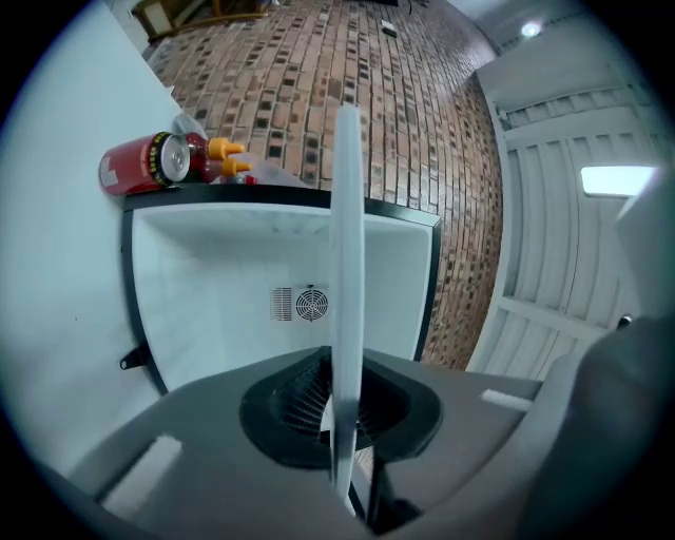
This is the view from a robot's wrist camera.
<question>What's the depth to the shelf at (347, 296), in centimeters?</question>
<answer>around 7.2 centimeters</answer>
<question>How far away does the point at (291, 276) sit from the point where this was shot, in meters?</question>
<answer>around 0.376 meters</answer>
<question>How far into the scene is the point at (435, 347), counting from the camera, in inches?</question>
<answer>around 33.2 inches</answer>
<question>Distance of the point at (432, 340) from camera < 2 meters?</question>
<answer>yes</answer>
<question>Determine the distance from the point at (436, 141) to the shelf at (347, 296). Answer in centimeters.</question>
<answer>around 96.5 centimeters</answer>
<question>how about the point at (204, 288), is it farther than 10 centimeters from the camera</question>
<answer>yes</answer>
